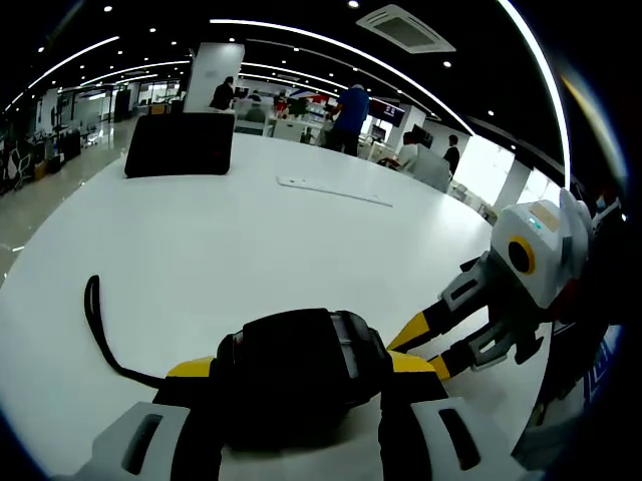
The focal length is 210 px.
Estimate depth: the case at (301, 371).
6.6 centimetres
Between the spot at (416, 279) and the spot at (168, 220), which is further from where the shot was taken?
the spot at (416, 279)
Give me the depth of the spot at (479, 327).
23.0 centimetres
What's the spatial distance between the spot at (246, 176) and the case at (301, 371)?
40.3 centimetres
